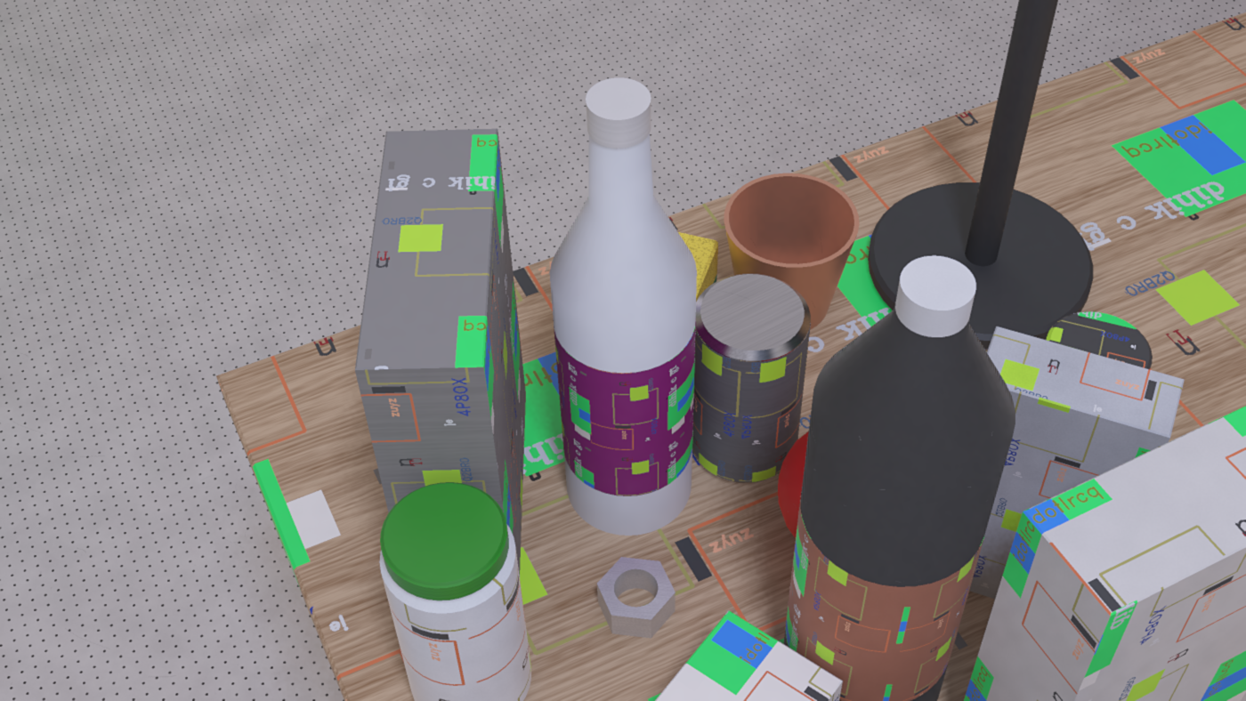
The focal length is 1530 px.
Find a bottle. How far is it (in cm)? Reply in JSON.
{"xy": [625, 330], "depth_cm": 76.7}
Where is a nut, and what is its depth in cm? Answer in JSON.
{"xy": [634, 578], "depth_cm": 87.4}
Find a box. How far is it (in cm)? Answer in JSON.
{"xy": [443, 322], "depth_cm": 71.9}
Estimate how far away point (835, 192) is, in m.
0.985
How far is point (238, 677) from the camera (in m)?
1.612
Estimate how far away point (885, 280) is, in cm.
101.8
